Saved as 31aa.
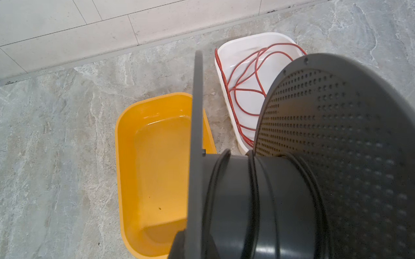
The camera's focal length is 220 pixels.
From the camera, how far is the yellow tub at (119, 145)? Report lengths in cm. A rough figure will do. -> ~36cm
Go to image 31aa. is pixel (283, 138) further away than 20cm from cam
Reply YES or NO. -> NO
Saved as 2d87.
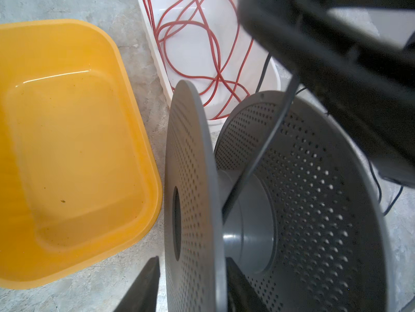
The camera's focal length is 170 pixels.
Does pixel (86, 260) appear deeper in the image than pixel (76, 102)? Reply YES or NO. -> NO
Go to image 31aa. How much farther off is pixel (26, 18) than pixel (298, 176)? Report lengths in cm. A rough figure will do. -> ~30cm
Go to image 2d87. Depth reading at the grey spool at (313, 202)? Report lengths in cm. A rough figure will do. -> ~10cm
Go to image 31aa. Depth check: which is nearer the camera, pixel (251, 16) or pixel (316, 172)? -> Pixel (316, 172)
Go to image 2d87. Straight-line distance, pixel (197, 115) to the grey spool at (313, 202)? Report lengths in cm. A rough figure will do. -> ~8cm
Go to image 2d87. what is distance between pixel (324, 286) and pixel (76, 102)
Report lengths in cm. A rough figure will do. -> ~30cm
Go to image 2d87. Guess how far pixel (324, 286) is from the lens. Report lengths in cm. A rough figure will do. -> ~9cm
